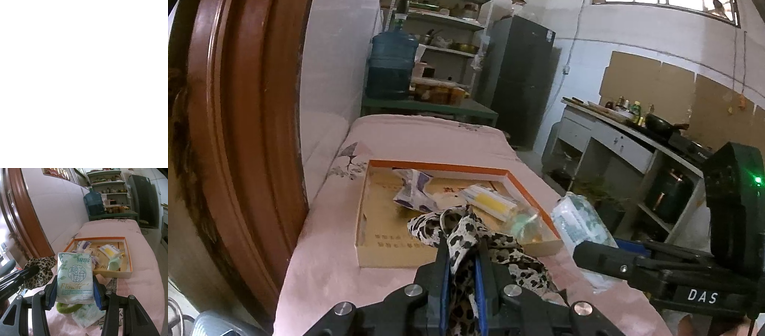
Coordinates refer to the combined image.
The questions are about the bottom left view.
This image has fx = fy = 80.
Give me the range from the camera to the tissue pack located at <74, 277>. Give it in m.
0.10 m
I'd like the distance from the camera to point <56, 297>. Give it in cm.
9 cm
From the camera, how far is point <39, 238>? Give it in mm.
348 mm
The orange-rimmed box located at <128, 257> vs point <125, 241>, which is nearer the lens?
the orange-rimmed box located at <128, 257>
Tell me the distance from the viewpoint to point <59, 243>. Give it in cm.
50 cm
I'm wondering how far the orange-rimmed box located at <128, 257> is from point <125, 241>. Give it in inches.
4 in
